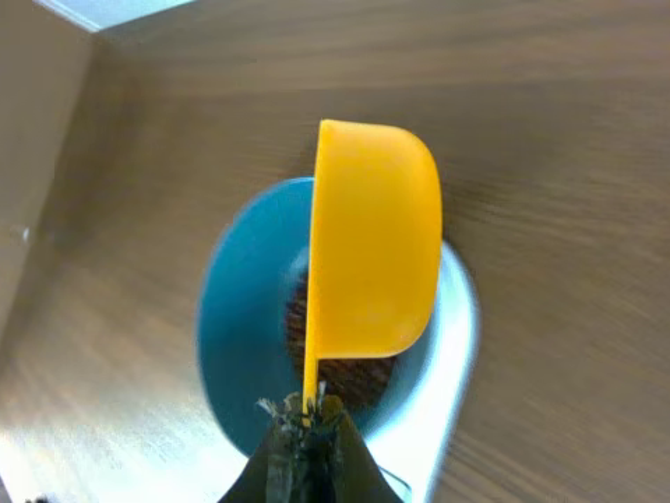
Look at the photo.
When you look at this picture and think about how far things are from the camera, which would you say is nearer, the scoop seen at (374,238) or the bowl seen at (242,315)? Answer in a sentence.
The closer one is the scoop.
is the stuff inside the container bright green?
no, it's dark brown
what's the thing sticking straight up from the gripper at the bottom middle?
a flat-bladed utensil, like a spatula
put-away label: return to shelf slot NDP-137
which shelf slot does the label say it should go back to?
NDP-137
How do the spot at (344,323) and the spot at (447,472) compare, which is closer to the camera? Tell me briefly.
Closer: the spot at (344,323)
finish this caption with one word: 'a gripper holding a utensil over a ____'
bowl
